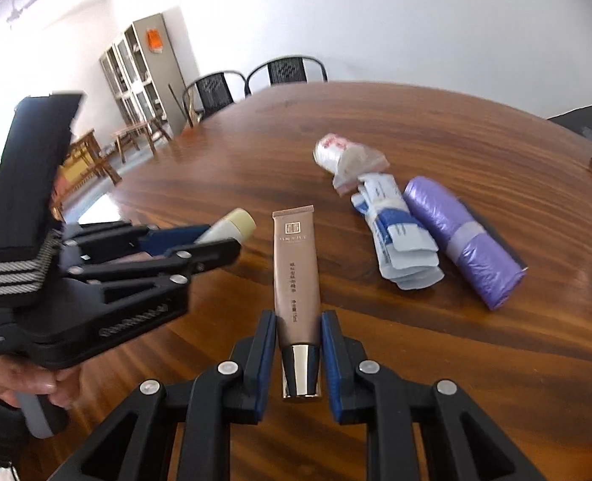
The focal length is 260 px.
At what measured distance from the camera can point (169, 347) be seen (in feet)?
0.47

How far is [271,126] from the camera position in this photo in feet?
1.24

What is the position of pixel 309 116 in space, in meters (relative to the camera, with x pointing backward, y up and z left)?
(-0.384, 0.199, -0.021)

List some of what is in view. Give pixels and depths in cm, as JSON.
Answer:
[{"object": "brown tube", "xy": [296, 267], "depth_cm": 13.0}, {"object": "purple roll", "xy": [464, 240], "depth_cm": 12.4}]

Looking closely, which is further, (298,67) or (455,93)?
(298,67)

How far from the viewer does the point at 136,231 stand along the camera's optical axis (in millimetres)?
150

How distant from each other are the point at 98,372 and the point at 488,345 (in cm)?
25.7

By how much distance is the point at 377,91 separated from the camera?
45.5cm

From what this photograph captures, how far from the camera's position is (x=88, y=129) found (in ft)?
8.34

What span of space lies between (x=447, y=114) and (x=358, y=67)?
1567 mm

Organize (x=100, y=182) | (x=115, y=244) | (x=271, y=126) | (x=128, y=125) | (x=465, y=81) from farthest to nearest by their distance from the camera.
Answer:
(x=128, y=125) > (x=100, y=182) > (x=465, y=81) > (x=271, y=126) > (x=115, y=244)

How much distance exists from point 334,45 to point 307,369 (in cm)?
201.4

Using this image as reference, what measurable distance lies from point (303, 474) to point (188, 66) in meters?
3.26

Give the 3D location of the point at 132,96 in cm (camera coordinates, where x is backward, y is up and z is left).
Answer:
(-258.9, 195.7, 218.0)

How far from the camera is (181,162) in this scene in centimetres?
35.5

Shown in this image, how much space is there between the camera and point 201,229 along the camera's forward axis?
0.18 meters

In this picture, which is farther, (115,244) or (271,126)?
(271,126)

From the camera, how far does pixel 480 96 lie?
1140 mm
